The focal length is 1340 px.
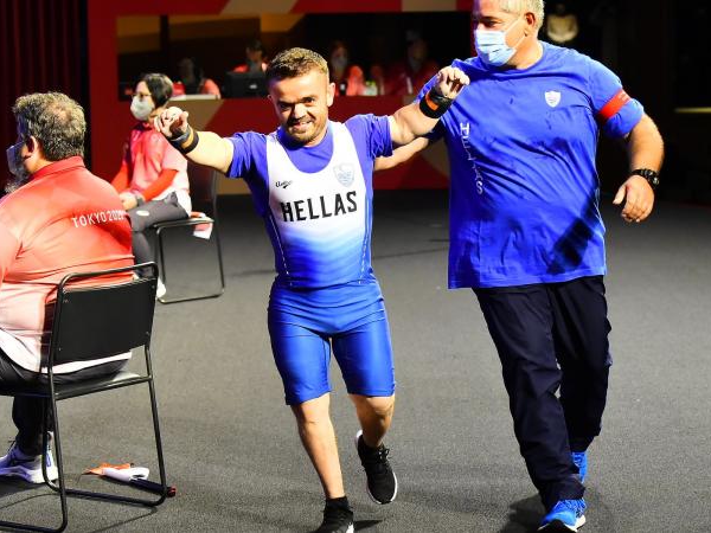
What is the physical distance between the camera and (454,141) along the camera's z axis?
3619mm

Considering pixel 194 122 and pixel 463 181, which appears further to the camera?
pixel 194 122

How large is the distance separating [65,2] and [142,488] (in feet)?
35.3

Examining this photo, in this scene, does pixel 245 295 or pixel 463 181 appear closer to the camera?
pixel 463 181

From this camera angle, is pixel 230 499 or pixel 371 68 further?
pixel 371 68

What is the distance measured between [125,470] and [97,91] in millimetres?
10252

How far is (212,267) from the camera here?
903cm

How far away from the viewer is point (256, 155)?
3464 millimetres

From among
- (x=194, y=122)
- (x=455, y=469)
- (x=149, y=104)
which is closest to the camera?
(x=455, y=469)

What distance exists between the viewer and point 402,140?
3588mm

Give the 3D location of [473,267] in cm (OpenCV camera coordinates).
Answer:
(32, 0, 361)

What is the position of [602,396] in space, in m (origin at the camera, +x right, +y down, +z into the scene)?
(0.69, 0.36, 3.79)

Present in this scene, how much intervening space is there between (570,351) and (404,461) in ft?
2.82

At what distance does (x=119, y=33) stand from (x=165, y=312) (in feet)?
24.9

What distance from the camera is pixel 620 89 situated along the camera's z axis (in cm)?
367

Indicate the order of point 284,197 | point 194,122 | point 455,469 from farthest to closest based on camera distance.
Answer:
1. point 194,122
2. point 455,469
3. point 284,197

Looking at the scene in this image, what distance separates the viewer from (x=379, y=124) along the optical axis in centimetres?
358

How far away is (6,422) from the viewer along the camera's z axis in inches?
194

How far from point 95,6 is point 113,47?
17.9 inches

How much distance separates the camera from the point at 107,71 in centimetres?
1390

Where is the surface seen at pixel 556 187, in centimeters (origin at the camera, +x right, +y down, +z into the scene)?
(53, -21, 357)

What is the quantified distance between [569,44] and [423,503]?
12423 millimetres

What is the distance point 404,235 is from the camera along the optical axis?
1058 cm
